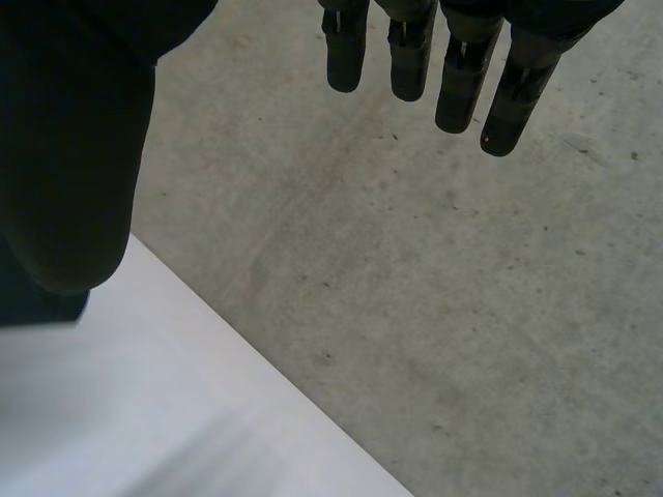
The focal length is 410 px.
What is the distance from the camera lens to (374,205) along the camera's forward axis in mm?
654

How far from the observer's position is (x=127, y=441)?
0.426m

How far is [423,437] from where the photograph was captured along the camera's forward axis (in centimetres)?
63.0

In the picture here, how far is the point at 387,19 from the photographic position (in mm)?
652

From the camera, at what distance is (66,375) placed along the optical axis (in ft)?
1.420

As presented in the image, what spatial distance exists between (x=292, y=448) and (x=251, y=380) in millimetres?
118

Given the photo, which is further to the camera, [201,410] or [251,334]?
[251,334]

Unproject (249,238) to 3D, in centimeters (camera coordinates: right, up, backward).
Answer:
(-13.7, 1.1, -71.0)

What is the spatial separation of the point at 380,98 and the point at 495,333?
0.405m

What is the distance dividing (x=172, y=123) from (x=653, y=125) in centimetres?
76.3

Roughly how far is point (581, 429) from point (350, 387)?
1.102ft

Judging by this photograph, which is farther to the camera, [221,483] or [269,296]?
[269,296]

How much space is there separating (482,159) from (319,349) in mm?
393

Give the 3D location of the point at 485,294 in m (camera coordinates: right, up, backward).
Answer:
(0.235, -0.074, -0.608)

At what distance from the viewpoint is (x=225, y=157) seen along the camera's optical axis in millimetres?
725

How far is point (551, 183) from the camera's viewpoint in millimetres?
586

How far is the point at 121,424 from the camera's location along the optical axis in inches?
17.08

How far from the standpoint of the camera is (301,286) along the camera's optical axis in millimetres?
684

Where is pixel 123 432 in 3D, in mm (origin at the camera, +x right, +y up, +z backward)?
(-217, -199, -430)

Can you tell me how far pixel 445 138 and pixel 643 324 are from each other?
37.8cm
